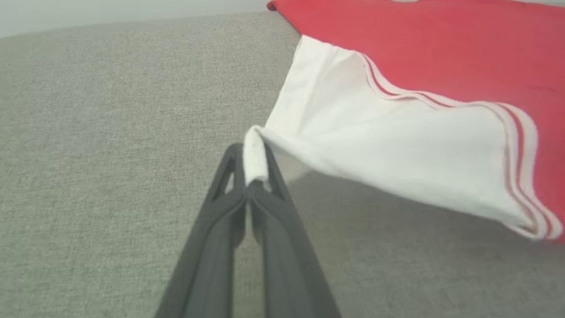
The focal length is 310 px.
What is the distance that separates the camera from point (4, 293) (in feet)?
0.452

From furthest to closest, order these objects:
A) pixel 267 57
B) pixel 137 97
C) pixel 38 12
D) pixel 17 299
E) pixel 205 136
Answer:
pixel 38 12
pixel 267 57
pixel 137 97
pixel 205 136
pixel 17 299

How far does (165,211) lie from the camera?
167 mm

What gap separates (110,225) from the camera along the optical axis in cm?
16.1

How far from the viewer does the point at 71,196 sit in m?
0.170

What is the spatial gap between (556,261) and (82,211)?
25.0cm

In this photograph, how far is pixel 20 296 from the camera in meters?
0.137

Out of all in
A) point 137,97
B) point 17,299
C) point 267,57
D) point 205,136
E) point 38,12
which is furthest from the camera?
point 38,12

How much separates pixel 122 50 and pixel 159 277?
0.234 metres

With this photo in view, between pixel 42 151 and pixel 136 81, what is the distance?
0.088 metres

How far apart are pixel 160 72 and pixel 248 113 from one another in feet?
0.318

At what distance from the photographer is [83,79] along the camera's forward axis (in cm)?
24.6

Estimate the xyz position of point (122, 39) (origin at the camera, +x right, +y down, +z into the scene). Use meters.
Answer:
(-0.169, -0.126, 0.303)

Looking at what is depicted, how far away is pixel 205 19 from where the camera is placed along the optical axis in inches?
13.16

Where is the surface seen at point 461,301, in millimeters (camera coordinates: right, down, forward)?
(81, 65, 149)

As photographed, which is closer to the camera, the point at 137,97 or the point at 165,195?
the point at 165,195

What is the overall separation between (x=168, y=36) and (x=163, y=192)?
0.201 meters

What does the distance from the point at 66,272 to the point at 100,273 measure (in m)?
0.018

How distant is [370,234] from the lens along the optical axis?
0.165 metres

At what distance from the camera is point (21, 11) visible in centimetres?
46.3

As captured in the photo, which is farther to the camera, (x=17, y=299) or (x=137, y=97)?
(x=137, y=97)

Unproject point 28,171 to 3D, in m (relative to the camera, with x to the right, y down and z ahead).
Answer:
(-0.161, 0.009, 0.181)

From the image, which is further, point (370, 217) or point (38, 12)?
point (38, 12)
